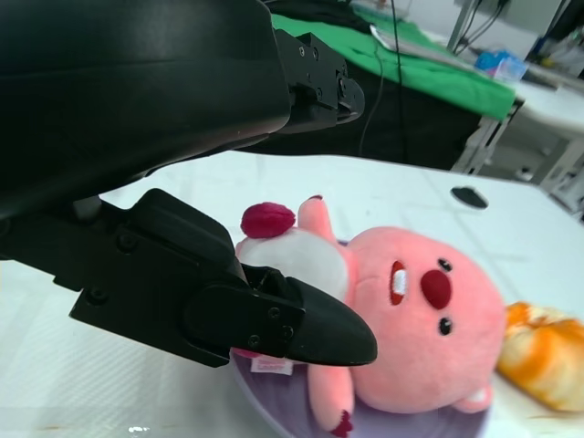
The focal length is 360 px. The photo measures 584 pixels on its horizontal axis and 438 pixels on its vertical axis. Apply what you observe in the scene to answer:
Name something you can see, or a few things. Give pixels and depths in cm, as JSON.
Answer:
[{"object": "doll", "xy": [411, 310], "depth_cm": 20.6}]

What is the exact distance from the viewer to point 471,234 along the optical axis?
1.567 ft

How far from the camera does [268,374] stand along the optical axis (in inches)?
9.09

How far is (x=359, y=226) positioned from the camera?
430mm

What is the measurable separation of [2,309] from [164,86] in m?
0.27

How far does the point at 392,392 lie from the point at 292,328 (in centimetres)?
14.0

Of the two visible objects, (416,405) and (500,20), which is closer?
(416,405)

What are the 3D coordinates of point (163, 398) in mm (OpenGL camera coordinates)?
(-83, -112, -224)

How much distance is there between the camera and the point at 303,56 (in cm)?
11.8

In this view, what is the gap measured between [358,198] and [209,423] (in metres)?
0.34

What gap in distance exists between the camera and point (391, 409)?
213 mm

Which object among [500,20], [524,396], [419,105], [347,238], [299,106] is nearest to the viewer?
[299,106]

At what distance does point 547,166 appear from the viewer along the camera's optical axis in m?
1.17

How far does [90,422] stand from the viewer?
7.98 inches

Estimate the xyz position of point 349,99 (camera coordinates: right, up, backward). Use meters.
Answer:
(0.021, 0.048, -0.144)

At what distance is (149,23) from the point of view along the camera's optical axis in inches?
2.27

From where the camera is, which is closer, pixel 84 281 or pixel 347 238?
pixel 84 281
